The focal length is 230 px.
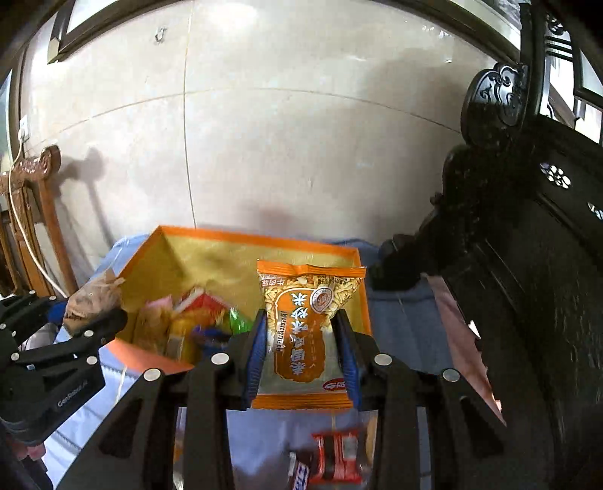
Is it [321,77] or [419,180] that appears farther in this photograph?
[419,180]

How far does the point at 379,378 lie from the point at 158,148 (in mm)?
468

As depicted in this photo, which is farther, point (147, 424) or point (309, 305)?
point (309, 305)

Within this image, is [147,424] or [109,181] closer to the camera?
[147,424]

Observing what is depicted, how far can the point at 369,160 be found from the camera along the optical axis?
37.4cm

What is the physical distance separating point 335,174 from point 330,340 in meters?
0.343

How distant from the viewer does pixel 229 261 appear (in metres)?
0.372

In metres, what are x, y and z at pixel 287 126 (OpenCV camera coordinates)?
(-0.021, -0.209, 0.336)

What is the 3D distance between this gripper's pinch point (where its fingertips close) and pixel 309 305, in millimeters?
28

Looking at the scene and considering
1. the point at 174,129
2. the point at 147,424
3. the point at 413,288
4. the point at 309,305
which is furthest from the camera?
the point at 413,288

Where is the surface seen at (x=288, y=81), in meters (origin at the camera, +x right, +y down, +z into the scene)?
(-0.020, -0.268, 0.286)

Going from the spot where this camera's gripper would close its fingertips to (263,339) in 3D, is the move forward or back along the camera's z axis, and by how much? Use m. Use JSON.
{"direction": "back", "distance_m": 0.026}

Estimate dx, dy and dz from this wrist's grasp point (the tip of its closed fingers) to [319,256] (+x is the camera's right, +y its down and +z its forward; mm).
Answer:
(28, -35, 224)

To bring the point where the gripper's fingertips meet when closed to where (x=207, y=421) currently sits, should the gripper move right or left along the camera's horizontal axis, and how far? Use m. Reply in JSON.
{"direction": "left", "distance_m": 0.026}

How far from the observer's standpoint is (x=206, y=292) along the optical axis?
0.378m

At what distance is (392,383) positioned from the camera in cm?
6.3

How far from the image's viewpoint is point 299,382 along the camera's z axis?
4.06 inches

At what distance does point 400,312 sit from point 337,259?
17.0cm

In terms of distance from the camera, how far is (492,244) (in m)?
0.319

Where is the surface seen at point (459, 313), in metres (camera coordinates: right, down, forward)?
(0.327, 0.119, 0.385)

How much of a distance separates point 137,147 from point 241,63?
25.3cm

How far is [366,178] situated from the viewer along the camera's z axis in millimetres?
397

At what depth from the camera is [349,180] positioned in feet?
1.310

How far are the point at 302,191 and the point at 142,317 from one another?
345 mm

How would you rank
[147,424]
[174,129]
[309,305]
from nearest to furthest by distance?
1. [147,424]
2. [309,305]
3. [174,129]

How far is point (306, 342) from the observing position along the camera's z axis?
0.348 ft

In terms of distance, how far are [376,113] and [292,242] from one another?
25.6 cm
